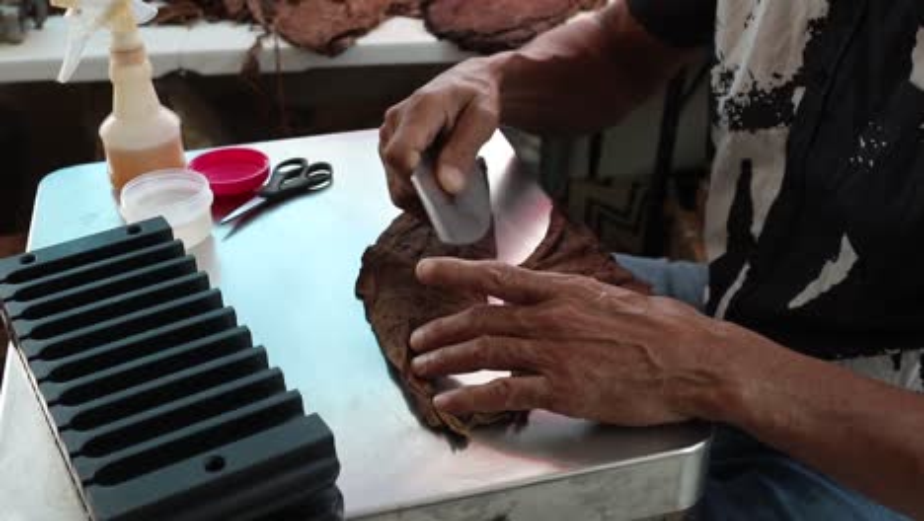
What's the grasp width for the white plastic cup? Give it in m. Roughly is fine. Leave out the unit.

0.1

